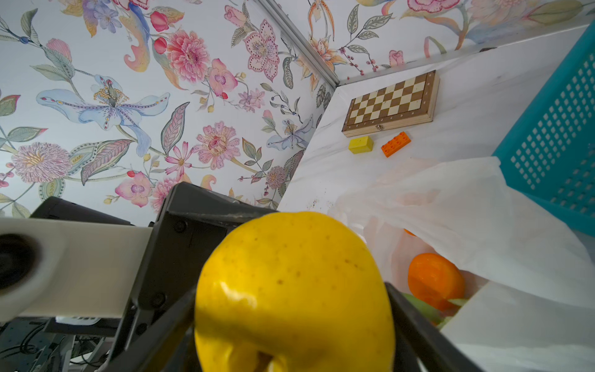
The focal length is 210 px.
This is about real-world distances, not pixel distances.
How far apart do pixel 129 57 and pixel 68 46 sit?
116 mm

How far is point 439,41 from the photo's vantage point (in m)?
0.54

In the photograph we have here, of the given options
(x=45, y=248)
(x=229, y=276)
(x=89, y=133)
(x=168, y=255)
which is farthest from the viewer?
(x=89, y=133)

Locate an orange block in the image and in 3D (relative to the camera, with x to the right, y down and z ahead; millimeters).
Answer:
[395, 143], at (261, -75, 515)

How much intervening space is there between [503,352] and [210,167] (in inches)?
28.16

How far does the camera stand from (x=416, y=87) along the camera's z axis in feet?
1.69

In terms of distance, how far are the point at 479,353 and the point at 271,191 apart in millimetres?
709

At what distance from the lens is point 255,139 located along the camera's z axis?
773mm

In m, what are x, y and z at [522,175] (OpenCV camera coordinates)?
(0.323, 0.000, 0.288)

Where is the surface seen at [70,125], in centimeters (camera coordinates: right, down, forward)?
(-54.5, -11.8, 51.5)

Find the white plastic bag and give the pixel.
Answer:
[467,199]

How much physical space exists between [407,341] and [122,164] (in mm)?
728

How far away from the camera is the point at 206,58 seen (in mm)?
645

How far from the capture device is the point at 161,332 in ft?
0.20

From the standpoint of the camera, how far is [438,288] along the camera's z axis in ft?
1.01

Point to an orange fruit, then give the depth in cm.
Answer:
[433, 278], 31.5 cm

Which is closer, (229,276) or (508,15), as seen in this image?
(229,276)

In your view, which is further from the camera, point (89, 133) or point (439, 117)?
point (89, 133)

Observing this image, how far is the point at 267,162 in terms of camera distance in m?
0.81

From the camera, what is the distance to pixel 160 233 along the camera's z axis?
12.7 cm
